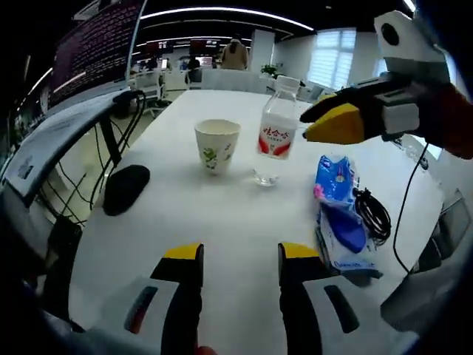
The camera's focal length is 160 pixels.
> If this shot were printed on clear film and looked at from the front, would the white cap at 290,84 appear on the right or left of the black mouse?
right
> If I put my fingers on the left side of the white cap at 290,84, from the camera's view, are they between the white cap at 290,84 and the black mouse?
yes
